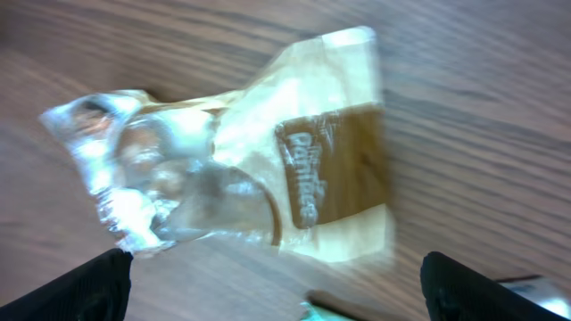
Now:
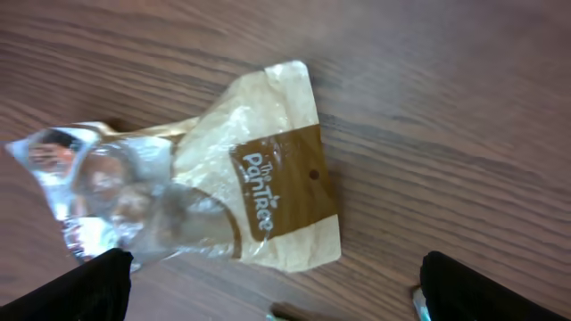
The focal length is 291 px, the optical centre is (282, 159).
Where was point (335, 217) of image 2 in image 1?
[383, 206]
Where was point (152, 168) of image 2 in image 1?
[190, 144]
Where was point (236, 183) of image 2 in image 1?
[279, 164]
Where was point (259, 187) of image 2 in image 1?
[304, 170]
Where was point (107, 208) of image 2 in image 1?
[145, 181]
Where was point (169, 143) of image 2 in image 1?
[210, 117]
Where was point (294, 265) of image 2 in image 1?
[334, 255]
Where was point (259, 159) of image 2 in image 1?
[306, 139]
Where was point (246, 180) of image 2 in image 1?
[290, 162]
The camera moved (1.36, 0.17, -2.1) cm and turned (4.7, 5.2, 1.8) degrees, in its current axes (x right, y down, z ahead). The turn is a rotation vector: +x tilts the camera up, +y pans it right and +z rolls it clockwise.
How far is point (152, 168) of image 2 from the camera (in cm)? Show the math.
Match in image 1: (190, 144)
Lens distortion: small
Corrected for the turn = (190, 144) rotated by (-4.7, -5.2, -1.8) degrees = (160, 171)
Disparity in x = 160 - 152 = 8 px, too small to triangulate
Depth ~ 21.6 cm
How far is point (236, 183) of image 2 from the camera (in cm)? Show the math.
Match in image 1: (279, 164)
Lens distortion: small
Corrected for the turn = (279, 164) rotated by (-4.7, -5.2, -1.8) degrees = (253, 189)
Disparity in x = 253 - 236 = 17 px
Pixels from centre = 253 - 282 = -29 px
Depth = (focal length * move right - pixels from centre * move ahead) / disparity = (291 * 1.36 - (-29) * (-2.1)) / 17 = (395.76 - 60.9) / 17 = 334.86 / 17 = 19.7 cm
